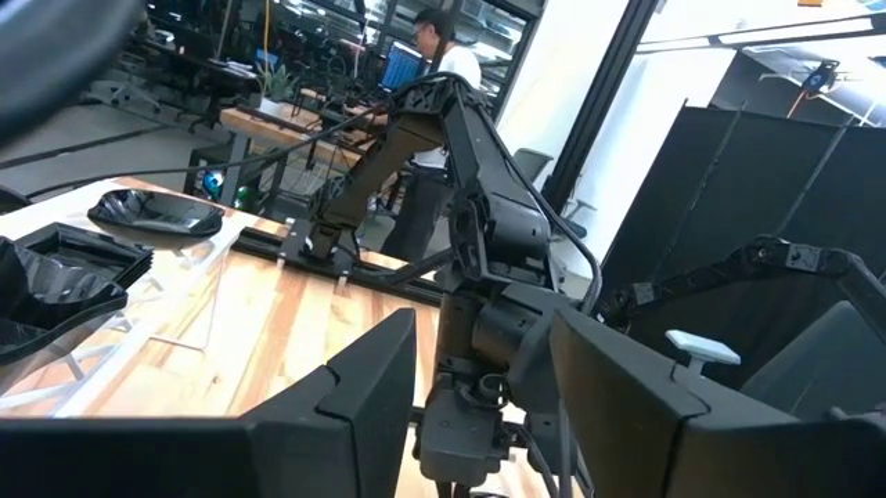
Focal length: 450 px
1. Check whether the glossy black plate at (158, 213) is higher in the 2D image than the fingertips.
Yes
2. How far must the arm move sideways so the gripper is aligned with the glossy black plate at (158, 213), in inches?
Left 10.1 inches
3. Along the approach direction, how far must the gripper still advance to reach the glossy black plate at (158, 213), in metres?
0.271 metres
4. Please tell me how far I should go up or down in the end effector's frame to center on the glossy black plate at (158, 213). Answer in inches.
Down 1.7 inches
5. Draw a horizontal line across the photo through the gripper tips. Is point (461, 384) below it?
Yes
